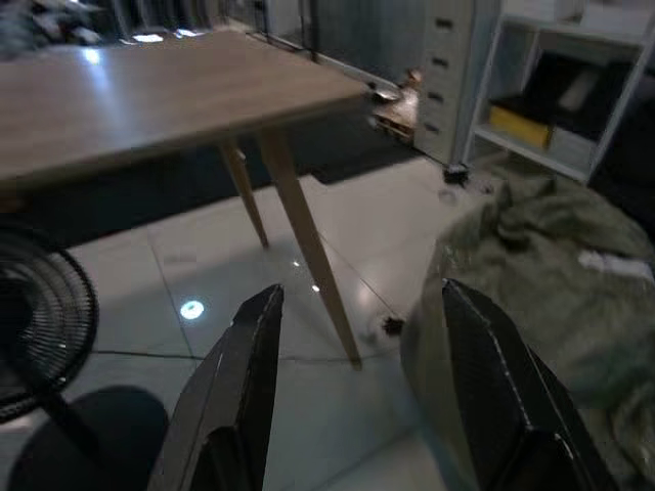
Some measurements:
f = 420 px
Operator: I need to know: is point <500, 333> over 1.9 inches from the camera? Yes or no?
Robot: yes
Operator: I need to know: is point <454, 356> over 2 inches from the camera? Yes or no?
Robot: yes
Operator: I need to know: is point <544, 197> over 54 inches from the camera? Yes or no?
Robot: no
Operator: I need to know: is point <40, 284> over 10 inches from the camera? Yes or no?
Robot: yes
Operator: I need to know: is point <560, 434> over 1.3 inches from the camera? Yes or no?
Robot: yes
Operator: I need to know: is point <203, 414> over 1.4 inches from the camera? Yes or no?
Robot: yes
